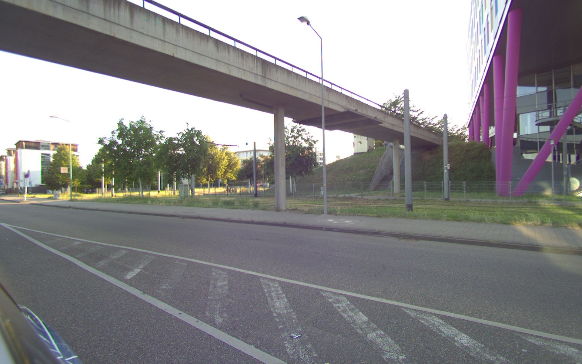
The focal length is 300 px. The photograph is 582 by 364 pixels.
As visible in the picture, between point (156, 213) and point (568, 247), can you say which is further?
point (156, 213)

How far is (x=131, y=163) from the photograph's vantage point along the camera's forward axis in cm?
2804

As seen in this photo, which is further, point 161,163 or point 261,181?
point 261,181

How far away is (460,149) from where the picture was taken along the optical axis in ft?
114

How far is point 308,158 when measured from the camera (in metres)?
32.6

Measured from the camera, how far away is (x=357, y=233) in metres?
9.90

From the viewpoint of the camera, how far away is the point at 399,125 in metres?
27.4

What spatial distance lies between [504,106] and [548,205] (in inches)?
295

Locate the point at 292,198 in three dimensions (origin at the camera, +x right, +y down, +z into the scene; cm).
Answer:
(67, 172, 3067)

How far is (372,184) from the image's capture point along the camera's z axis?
126ft

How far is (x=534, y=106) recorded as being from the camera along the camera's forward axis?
2947 cm

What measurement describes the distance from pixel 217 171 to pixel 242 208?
1498 inches

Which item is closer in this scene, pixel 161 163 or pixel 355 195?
pixel 161 163

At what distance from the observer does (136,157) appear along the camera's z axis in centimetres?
2847

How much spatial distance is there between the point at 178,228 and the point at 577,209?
19.4 metres

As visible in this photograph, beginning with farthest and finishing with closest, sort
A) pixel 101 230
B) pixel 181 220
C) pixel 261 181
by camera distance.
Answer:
1. pixel 261 181
2. pixel 181 220
3. pixel 101 230

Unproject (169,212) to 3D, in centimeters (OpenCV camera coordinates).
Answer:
(-677, 177, 1750)

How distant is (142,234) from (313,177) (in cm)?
3637

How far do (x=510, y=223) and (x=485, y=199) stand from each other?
43.9 ft

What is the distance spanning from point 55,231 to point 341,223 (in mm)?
10055

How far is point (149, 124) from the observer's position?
96.5ft

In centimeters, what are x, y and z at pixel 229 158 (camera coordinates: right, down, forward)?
(-1151, -443, 6075)

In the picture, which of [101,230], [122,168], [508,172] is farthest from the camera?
[122,168]
